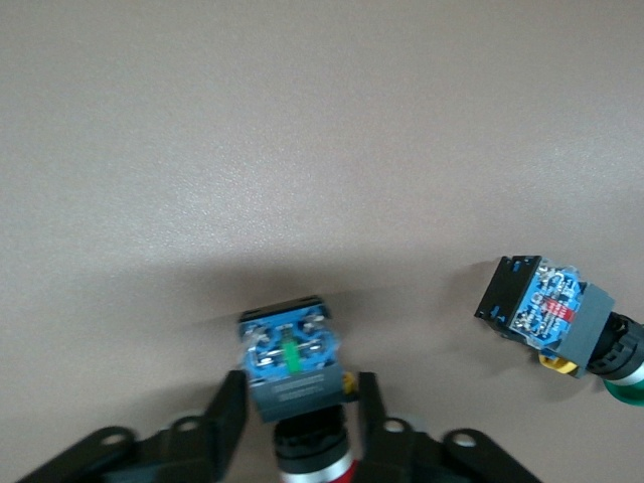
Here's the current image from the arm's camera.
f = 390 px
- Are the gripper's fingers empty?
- No, there is a push-button switch between the fingers.
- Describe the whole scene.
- A plain greyish surface fills most of the view, and its upper part is empty. Two push-button switches with blue and clear bodies are near the bottom and right, one between black gripper fingers and the other off to the right. Soft shadows fall around them.
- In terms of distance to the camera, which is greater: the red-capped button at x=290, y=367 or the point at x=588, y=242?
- the point at x=588, y=242
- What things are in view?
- Two push-button switches, one with a red cap and one with a green cap, and a pair of black gripper fingers on a plain surface.
